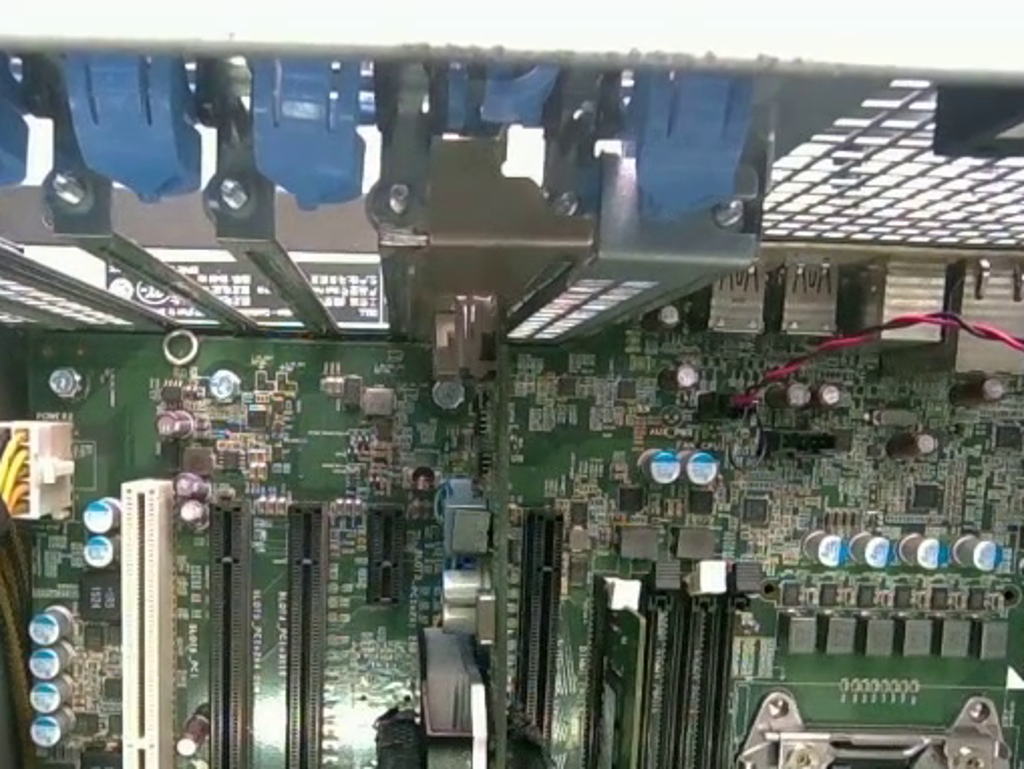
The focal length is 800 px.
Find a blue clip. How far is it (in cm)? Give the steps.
Location: (129, 121)
Opposite edges: (76, 134), (188, 110)
Span in pixels = √((188 − 76)² + (134 − 110)²) = 115 px
Physical span ≈ 1.2 cm
Distance = focal length × physical span ÷ span in pixels = 800 × 1.2 ÷ 115 = 8.3 cm
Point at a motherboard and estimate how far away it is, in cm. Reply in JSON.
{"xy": [775, 464], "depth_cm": 20.9}
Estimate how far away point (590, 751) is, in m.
0.214
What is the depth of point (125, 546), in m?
0.198
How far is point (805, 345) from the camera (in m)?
0.202
